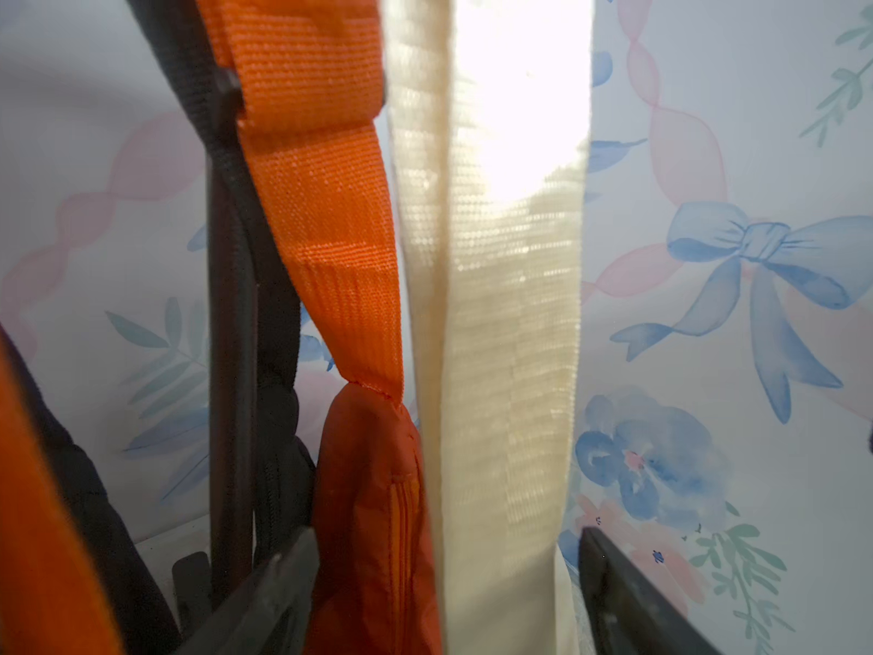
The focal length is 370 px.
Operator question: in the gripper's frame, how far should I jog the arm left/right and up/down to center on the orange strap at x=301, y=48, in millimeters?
32 mm to the left; 104 mm up

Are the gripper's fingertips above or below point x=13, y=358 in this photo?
below

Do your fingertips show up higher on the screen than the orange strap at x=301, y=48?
no

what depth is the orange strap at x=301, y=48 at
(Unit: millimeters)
roughly 78 mm

